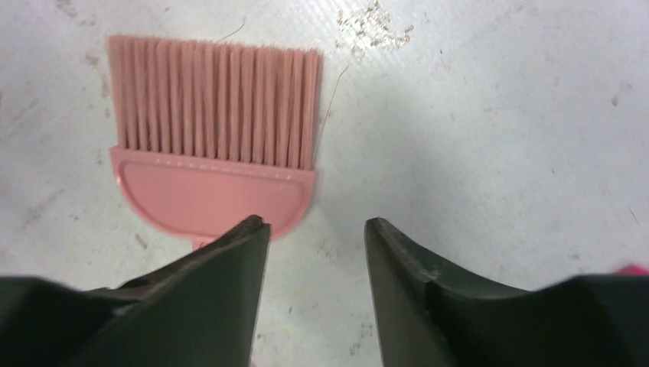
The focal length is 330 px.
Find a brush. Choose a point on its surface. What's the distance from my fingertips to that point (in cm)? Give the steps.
Where the fingertips would meet: pixel (315, 223), depth ~ 14.9 cm
Brush: pixel (215, 101), depth ~ 18.6 cm
Forward = object depth - fingertip depth = 18.6 - 14.9 = 3.7 cm
Right of the fingertips ~ -5.7 cm
Down from the fingertips ~ -6.4 cm
Distance = sqrt(forward**2 + right**2 + down**2) = sqrt(3.7**2 + (-5.7)**2 + (-6.4)**2) = 9.3 cm
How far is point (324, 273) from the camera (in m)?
0.209
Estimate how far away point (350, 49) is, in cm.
17.2
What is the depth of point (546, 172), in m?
0.178
